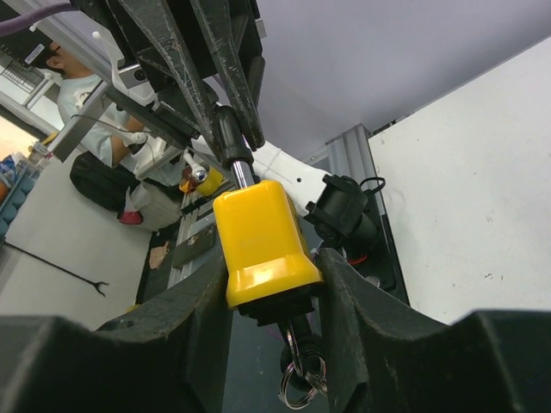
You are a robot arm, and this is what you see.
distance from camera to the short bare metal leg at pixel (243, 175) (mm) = 129
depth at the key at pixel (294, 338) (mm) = 118
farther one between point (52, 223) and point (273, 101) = point (52, 223)
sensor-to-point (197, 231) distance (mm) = 998
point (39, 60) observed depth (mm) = 821
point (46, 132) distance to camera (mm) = 2691
